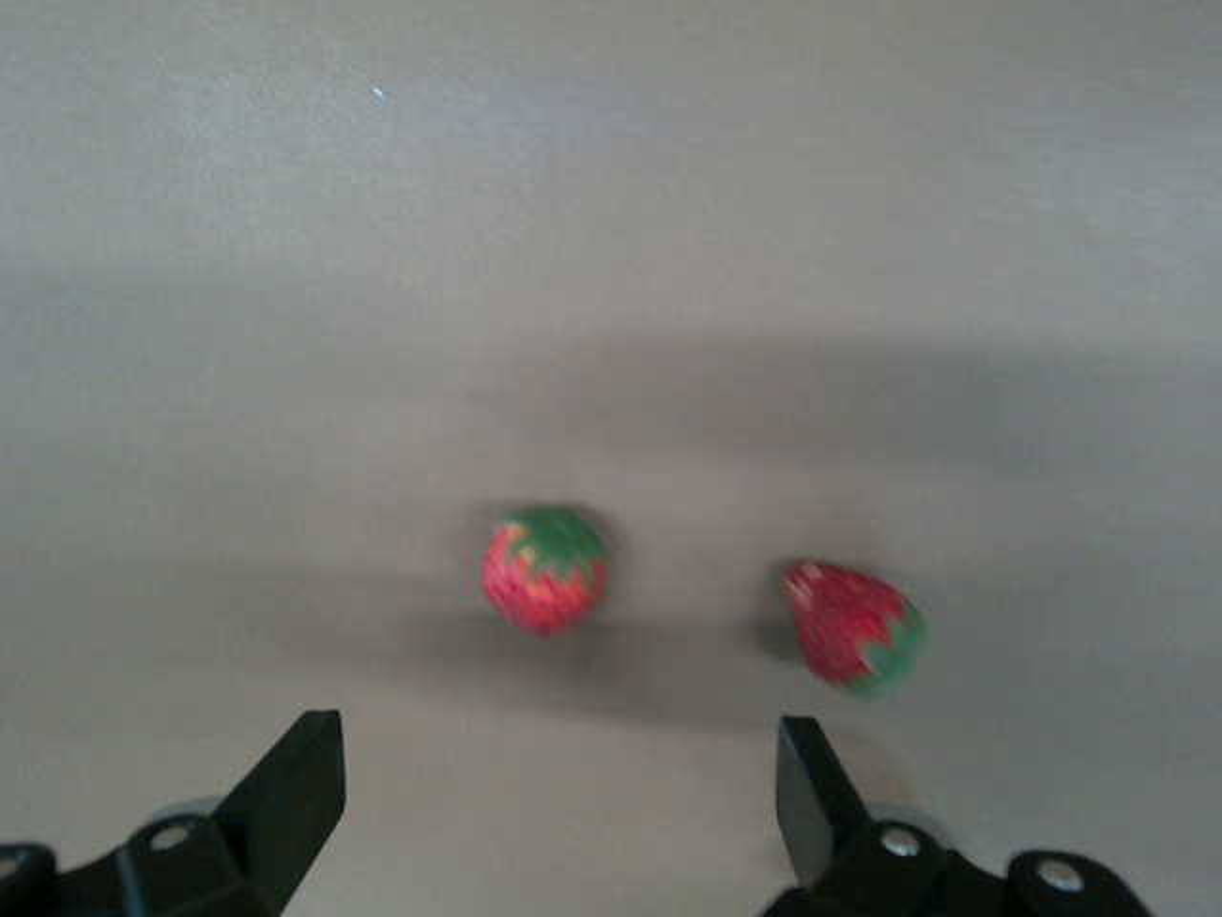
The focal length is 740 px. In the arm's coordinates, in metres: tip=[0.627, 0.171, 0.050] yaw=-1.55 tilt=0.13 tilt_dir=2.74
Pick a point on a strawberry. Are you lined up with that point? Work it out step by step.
Strawberry: pixel (541, 577)
Where the gripper would land: (586, 626)
Gap right in the image ≈ -0.008 m
Gap up in the image ≈ 0.026 m
Image right, in the arm's axes = (cos(yaw), sin(yaw)) = (cos(-1.55), sin(-1.55)) = (0.021, -1.000)
Image up, in the arm's axes = (-sin(yaw), cos(yaw)) = (1.000, 0.021)
Move = gap right × image right + gap up × image up = -0.008 × (0.021, -1.000) + 0.026 × (1.000, 0.021) = (0.026, 0.009) m
New position = tip + move = (0.627, 0.171) + (0.026, 0.009) = (0.653, 0.180) m
Distance to move = √(0.026² + 0.009²) = 0.028 m
Lined up (within 0.02 m)? 0.028 ≥ 0.02, so no
